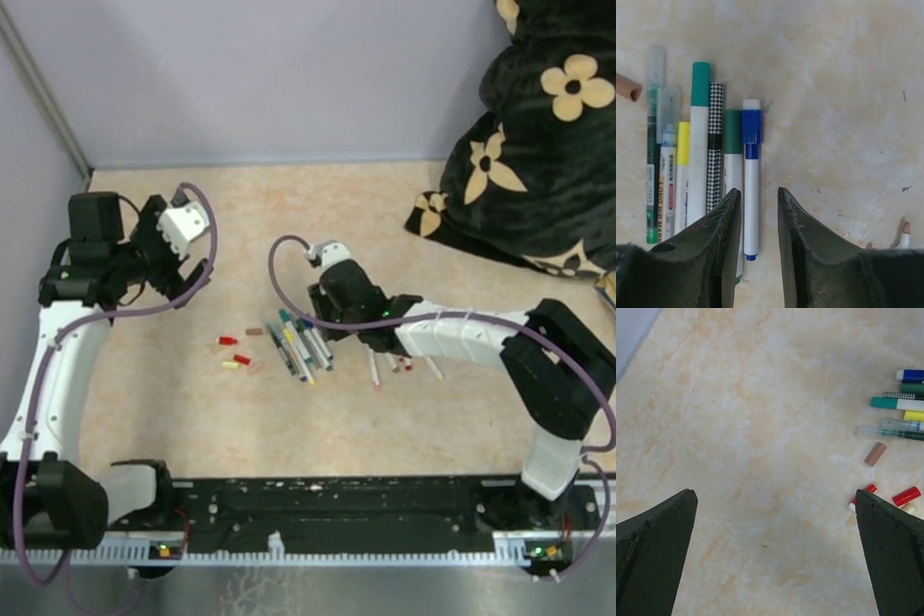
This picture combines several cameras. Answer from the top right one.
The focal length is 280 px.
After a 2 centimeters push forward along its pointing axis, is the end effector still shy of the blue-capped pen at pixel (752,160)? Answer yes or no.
Yes.
